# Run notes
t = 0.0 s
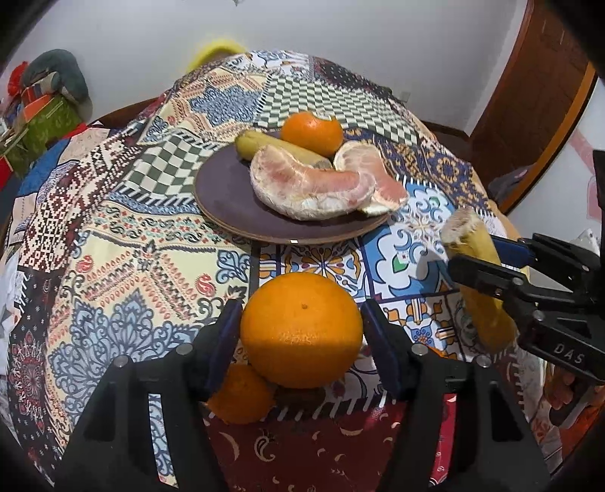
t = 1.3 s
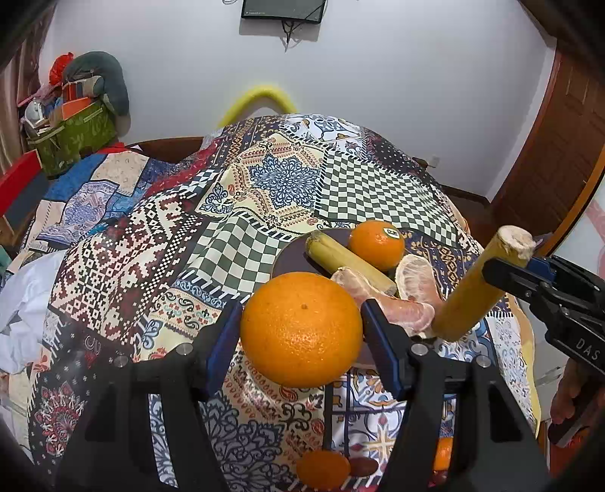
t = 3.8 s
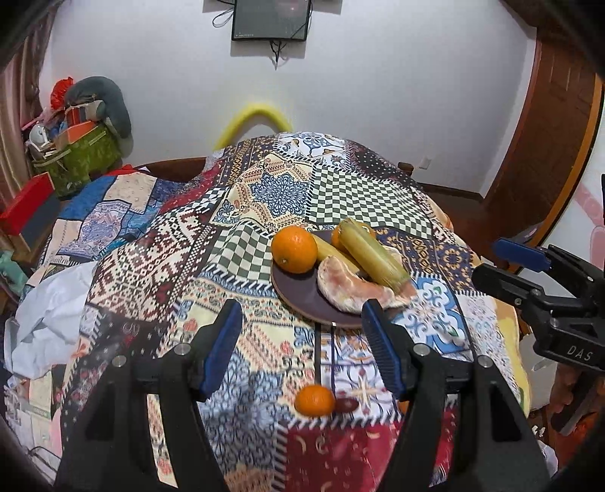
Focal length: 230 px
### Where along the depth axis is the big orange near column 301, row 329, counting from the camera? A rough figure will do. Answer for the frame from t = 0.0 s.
9 centimetres.

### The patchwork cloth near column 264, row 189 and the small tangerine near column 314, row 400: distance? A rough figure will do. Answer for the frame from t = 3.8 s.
39 centimetres.

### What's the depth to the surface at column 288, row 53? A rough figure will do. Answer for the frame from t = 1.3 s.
92 centimetres.

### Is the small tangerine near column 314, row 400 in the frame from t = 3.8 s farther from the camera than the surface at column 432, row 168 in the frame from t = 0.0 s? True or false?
False.

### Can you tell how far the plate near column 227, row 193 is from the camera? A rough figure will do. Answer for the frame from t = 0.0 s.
19 centimetres.

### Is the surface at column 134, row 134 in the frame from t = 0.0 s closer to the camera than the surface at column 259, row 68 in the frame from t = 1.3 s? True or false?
True.

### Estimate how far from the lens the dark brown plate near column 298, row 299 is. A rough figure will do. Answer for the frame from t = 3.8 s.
27 centimetres.

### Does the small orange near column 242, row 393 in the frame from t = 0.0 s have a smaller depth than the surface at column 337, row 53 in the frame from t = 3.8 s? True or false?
True.

